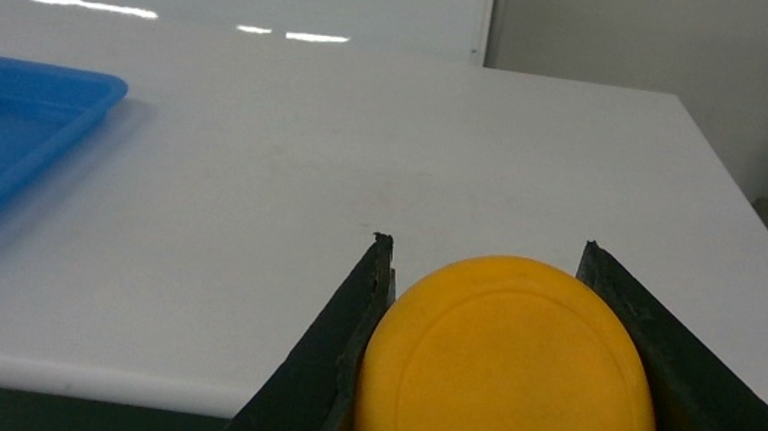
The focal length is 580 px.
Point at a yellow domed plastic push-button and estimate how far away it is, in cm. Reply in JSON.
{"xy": [499, 362], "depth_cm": 7.0}
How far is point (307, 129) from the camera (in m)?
0.56
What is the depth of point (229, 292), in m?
0.38
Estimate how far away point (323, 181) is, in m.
0.50
